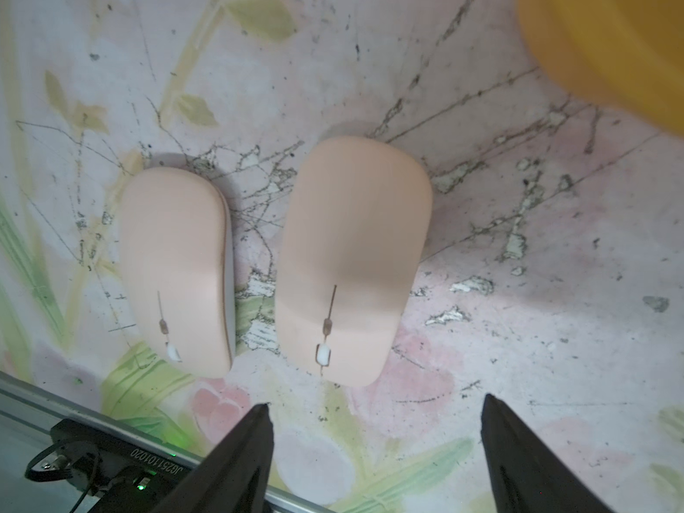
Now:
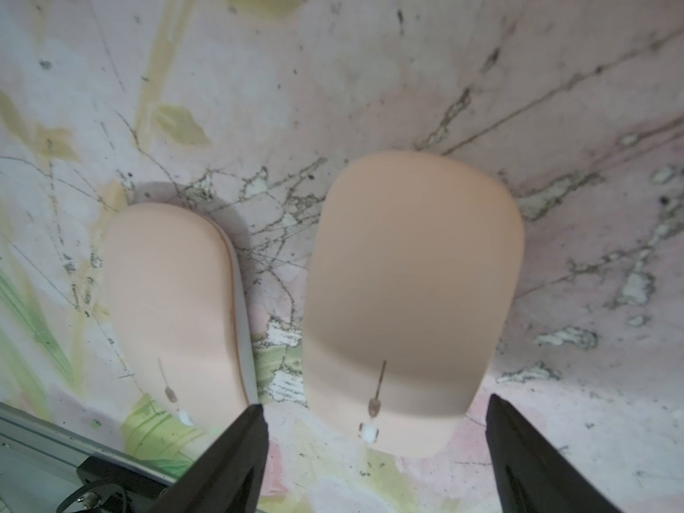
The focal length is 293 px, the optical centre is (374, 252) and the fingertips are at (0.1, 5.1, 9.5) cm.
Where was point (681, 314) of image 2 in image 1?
[545, 266]
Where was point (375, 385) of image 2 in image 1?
[327, 308]
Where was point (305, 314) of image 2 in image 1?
[280, 265]
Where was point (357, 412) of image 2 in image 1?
[314, 334]
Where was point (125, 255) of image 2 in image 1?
[141, 206]
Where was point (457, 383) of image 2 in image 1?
[387, 307]
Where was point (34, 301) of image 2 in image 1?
[41, 256]
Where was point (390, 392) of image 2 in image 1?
[339, 316]
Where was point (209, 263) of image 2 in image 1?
[209, 215]
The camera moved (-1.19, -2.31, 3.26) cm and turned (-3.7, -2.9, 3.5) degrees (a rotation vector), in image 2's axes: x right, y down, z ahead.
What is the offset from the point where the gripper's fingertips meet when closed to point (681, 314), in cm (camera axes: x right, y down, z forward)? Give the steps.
Same point in image 1: (545, 266)
Lens distortion: small
Corrected for the turn = (545, 266) rotated by (3.7, 2.9, -3.5) degrees = (566, 236)
Disparity in x = 566 - 681 = -115 px
Pixels from centre = 566 - 374 = 192 px
Depth = (focal length · move right - pixels from centre · move ahead) / disparity = (293 · (-1.19) - 192 · 3.26) / (-115) = (-348.67 - 625.92) / (-115) = -974.59 / (-115) = 8.5 cm
Right of the camera = (x - centre x) · depth / focal length = (681 - 374) · 8.5 / 293 = 8.9 cm
Down from the camera = (y - centre y) · depth / focal length = (314 - 252) · 8.5 / 293 = 1.8 cm
From the fingertips = (right, down, depth) - fingertips = (8.9, 1.8, 8.5) - (0.1, 5.1, 9.5) = (8.8, -3.3, -1.0) cm
Between the fingers? no
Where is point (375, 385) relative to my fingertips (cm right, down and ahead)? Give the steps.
Same point in image 1: (327, 308)
Lens distortion: small
Corrected for the turn = (327, 308) rotated by (3.7, 2.9, -3.5) degrees = (345, 291)
Disparity in y = 291 - 385 = -94 px
Pixels from centre = 291 - 252 = 39 px
Depth = (focal length · move down - pixels from centre · move ahead) / disparity = (293 · (-2.31) - 39 · 3.26) / (-94) = (-676.83 - 127.14) / (-94) = -803.97 / (-94) = 8.6 cm
Right of the camera ≈ 0.0 cm
Down from the camera ≈ 3.6 cm
From the fingertips = (right, down, depth) - fingertips = (0.0, 3.6, 8.6) - (0.1, 5.1, 9.5) = (-0.1, -1.5, -0.9) cm
Between the fingers? maybe
